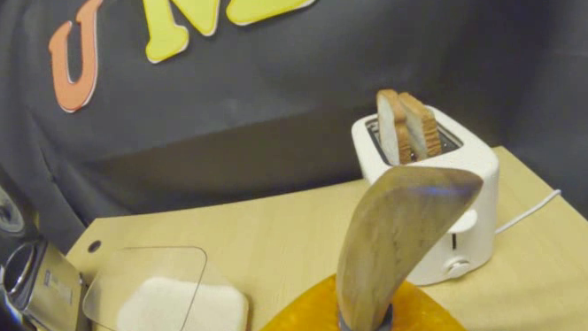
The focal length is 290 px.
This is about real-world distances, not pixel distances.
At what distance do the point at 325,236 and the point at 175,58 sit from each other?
41.8 cm

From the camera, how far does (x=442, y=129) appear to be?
26.9 centimetres

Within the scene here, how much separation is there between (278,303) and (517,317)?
0.263 meters

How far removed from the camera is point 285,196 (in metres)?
0.555

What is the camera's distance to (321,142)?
0.467 metres

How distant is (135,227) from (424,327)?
73.0cm

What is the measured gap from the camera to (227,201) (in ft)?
2.018

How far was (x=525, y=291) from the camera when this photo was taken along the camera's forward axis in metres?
0.192

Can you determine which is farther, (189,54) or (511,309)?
(189,54)

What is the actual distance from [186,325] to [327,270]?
0.202m

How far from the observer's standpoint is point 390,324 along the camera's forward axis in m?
0.086

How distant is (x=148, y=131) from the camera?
54.9 centimetres

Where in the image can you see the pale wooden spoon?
(401, 228)

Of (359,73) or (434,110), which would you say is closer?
(434,110)

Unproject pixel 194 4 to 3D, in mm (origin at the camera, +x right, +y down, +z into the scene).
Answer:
(-179, -289, 388)

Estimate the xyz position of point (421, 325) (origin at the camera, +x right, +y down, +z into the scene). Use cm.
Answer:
(4.2, 6.6, 8.2)

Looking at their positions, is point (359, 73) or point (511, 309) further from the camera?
point (359, 73)

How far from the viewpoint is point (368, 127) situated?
37.3cm
